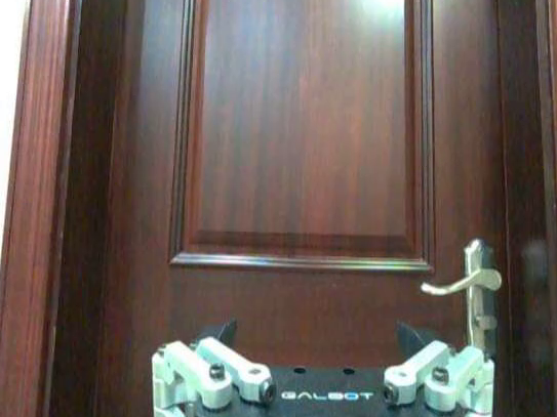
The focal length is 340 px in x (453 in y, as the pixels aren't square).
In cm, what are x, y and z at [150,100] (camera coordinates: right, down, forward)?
(-22.8, -14.5, 61.7)

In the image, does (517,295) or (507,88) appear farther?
(507,88)

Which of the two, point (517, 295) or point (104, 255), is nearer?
point (517, 295)

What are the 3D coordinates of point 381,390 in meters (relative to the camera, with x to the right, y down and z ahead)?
(0.039, 0.052, 0.124)

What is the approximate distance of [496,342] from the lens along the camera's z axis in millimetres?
492

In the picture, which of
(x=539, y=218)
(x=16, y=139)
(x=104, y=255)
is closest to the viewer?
(x=539, y=218)

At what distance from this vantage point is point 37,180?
0.51 metres

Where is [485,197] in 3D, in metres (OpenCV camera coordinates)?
(0.339, -0.014, 0.522)

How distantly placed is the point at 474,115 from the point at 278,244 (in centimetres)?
36.7

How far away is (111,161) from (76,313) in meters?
0.20

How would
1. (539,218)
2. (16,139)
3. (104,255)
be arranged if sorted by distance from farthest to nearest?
(104,255) > (16,139) > (539,218)

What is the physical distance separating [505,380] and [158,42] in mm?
724

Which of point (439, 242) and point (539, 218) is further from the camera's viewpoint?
point (439, 242)

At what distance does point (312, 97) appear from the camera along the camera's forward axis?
1.912ft

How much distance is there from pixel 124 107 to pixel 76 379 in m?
0.35

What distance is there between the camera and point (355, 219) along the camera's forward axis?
1.802 feet

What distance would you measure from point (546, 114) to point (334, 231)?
32.3 centimetres

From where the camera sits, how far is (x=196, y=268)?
0.57 meters

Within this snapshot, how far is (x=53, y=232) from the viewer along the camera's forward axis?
1.641ft

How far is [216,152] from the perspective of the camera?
59.4cm

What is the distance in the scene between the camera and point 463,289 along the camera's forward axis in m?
0.51

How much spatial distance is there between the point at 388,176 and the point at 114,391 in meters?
0.53

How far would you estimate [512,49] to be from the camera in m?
0.51
